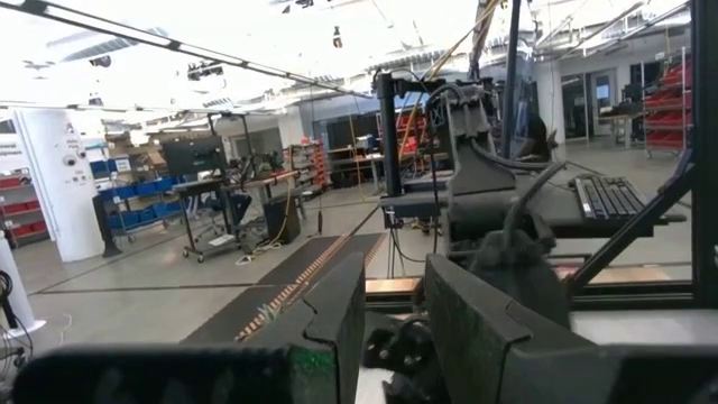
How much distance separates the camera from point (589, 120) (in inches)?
205.36

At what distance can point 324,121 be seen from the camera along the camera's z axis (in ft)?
18.860

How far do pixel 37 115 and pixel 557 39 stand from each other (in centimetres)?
683.9

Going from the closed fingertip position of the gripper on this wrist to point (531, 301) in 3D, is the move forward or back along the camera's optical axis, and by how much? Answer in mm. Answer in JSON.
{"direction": "forward", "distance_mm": 96}

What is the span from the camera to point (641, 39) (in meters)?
5.057

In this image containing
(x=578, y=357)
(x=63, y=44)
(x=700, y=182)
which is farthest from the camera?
(x=63, y=44)

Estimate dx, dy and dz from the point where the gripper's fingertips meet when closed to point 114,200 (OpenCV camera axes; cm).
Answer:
(-346.6, -9.6, 492.9)

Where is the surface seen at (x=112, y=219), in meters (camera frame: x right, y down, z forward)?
(-3.491, 0.190, 5.043)

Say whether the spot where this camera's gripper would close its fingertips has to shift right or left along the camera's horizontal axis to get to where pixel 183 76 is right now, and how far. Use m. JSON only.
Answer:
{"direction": "left", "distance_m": 2.593}

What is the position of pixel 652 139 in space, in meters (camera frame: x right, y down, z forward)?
(3.949, -0.899, 4.886)

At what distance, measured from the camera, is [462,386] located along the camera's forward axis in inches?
3.02

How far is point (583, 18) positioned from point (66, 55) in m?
6.463

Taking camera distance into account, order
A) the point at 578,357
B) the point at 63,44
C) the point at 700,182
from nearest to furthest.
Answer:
the point at 578,357 < the point at 700,182 < the point at 63,44

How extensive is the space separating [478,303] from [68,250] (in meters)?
6.021

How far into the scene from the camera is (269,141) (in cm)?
565.0

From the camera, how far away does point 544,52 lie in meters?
5.093

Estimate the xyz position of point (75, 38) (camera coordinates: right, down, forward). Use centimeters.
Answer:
(-310.9, -181.4, 390.2)

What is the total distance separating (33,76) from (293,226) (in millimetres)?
3381

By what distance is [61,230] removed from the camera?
15.058 feet

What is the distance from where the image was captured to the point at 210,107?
5396 millimetres

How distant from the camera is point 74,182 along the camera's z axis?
4749 millimetres

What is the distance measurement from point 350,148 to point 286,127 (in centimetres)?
105.4

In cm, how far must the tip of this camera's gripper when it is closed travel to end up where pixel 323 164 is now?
577.4

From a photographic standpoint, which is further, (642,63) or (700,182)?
(642,63)

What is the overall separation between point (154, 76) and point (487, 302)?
6.102 metres

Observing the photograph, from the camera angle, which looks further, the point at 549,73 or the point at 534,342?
the point at 549,73
